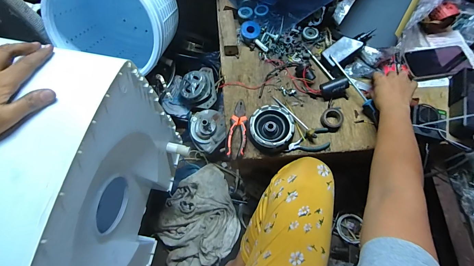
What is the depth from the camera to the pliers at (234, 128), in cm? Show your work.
Opposite edges: (242, 100), (232, 159)
Actual span across the line of sight ≈ 14.5 cm
Span in the image = √((242 - 232)² + (159 - 100)²) = 60 px
Focal length ≈ 260 px
Distance = focal length · actual span / span in the image = 260 · 14.5 / 60 = 62.8 cm
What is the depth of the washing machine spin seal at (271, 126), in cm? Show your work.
Opposite edges: (271, 104), (271, 154)
Actual span across the line of sight ≈ 11.7 cm
Span in the image = 154 - 104 = 50 px
Distance = focal length · actual span / span in the image = 260 · 11.7 / 50 = 60.8 cm
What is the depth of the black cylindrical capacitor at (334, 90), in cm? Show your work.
Opposite edges: (320, 94), (349, 84)
Actual span across the line of sight ≈ 7.6 cm
Span in the image = √((349 - 320)² + (94 - 84)²) = 31 px
Distance = focal length · actual span / span in the image = 260 · 7.6 / 31 = 63.7 cm
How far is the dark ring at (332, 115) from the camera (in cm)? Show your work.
Opposite edges: (332, 107), (332, 132)
Actual span across the line of sight ≈ 6.1 cm
Span in the image = 132 - 107 = 25 px
Distance = focal length · actual span / span in the image = 260 · 6.1 / 25 = 63.4 cm
